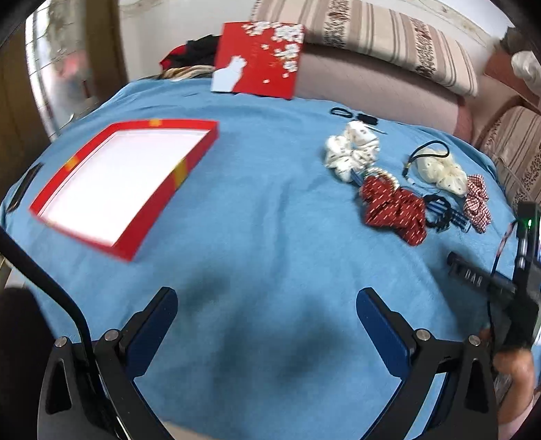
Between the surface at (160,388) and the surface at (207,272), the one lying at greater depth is the surface at (207,272).
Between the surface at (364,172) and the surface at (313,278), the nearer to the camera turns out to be the surface at (313,278).
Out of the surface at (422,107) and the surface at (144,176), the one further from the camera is the surface at (422,107).
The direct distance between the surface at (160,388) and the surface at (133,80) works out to 145.2 cm.
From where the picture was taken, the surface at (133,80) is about 87.3 cm away.
